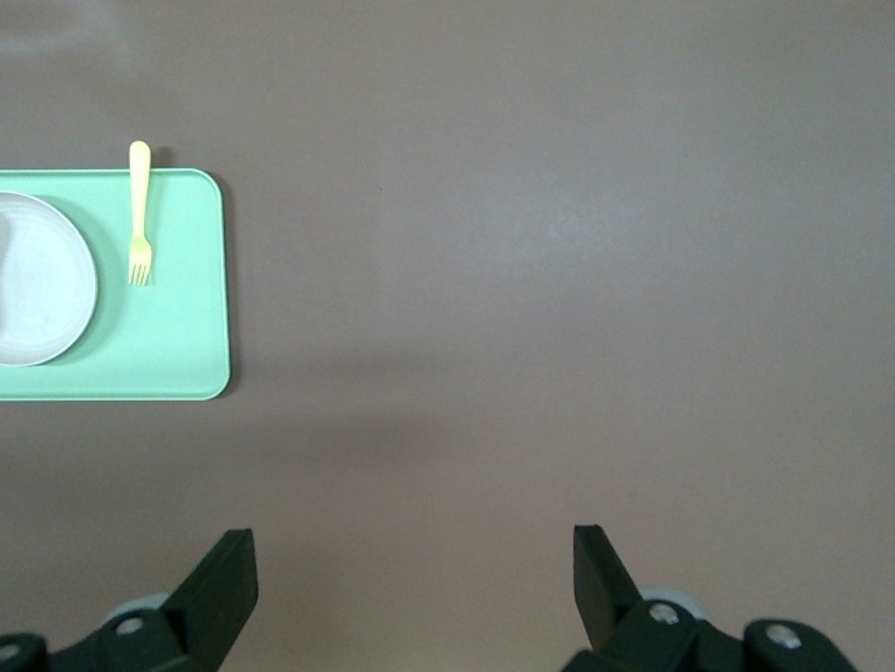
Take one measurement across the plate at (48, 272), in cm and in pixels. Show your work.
Real size ≈ 17.9 cm
Opposite edges: (48, 203), (48, 360)
Size in the image = 360 − 203 = 157 px
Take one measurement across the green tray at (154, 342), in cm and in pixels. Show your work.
Real size ≈ 26.5 cm
Opposite edges: (114, 170), (114, 398)
Size in the image = 398 − 170 = 228 px
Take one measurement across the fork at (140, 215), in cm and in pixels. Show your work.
Real size ≈ 15.9 cm
Opposite edges: (140, 142), (140, 284)
Size in the image = 284 − 142 = 142 px
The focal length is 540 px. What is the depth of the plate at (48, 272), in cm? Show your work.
Distance = focal length × real size / size in the image = 540 × 17.9 / 157 = 61.6 cm
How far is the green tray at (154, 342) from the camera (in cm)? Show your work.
Distance = focal length × real size / size in the image = 540 × 26.5 / 228 = 62.8 cm
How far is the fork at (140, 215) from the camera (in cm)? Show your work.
Distance = focal length × real size / size in the image = 540 × 15.9 / 142 = 60.5 cm
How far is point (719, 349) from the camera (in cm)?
62.3
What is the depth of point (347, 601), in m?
0.662
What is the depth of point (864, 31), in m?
0.586
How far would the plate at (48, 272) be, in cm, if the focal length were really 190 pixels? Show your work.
Distance = focal length × real size / size in the image = 190 × 17.9 / 157 = 21.7 cm
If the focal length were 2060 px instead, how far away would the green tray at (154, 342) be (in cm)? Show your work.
Distance = focal length × real size / size in the image = 2060 × 26.5 / 228 = 239.4 cm
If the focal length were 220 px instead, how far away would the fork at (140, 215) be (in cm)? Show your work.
Distance = focal length × real size / size in the image = 220 × 15.9 / 142 = 24.6 cm
